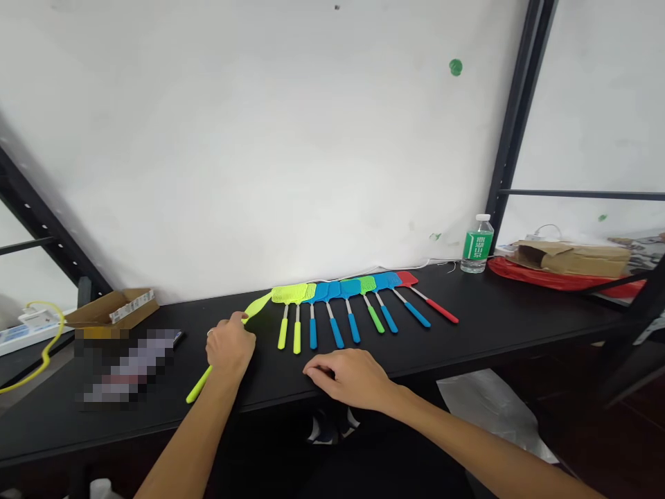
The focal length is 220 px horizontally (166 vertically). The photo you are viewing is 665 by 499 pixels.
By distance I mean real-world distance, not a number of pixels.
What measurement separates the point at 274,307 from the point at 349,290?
8.14 inches

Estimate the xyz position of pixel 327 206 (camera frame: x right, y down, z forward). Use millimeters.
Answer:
(-13, -161, 627)

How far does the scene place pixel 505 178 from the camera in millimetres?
634

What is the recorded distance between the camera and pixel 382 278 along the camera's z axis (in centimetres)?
67.1

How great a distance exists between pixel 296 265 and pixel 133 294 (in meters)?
0.469

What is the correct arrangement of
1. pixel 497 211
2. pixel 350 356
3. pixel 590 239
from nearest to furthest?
pixel 350 356 < pixel 497 211 < pixel 590 239

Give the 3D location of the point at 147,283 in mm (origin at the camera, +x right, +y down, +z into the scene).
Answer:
(-529, 129, 641)

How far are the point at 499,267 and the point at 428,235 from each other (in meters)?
0.231

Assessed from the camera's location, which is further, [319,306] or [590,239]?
[590,239]

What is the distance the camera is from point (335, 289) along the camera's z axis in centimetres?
62.6

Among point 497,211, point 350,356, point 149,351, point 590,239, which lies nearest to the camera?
point 350,356

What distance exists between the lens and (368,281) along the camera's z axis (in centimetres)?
65.6

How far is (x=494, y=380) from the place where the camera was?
94.8cm

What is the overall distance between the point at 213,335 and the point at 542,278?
756 mm

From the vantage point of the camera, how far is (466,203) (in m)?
0.677

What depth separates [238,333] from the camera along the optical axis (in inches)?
15.67

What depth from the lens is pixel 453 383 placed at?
0.996 metres

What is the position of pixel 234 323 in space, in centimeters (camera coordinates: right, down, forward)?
(-18.5, 18.3, 41.7)

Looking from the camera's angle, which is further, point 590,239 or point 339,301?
point 590,239

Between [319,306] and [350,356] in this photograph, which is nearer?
[350,356]

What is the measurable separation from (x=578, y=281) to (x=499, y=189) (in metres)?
0.367

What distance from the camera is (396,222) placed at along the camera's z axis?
67.5cm

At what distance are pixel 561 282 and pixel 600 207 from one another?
2.156 ft
